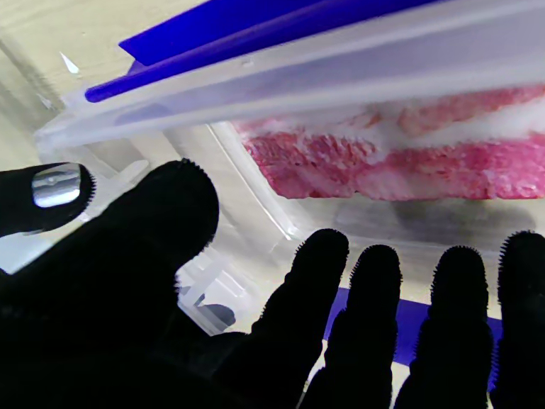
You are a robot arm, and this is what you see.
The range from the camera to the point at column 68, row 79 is 243 millimeters.
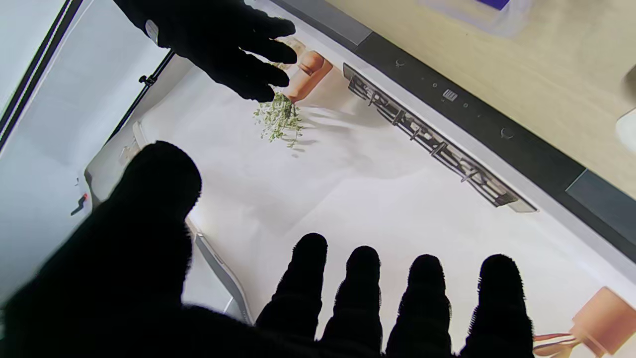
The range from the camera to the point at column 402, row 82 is 593 millimeters.
